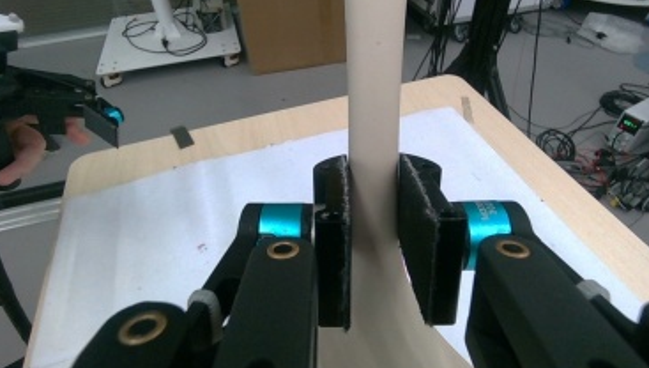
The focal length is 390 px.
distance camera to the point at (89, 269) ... 37.9 cm.
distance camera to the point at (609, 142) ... 137.3 cm.
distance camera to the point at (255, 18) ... 170.9 cm.
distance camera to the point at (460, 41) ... 199.6 cm.
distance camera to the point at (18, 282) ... 111.6 cm.
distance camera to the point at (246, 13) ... 168.5 cm.
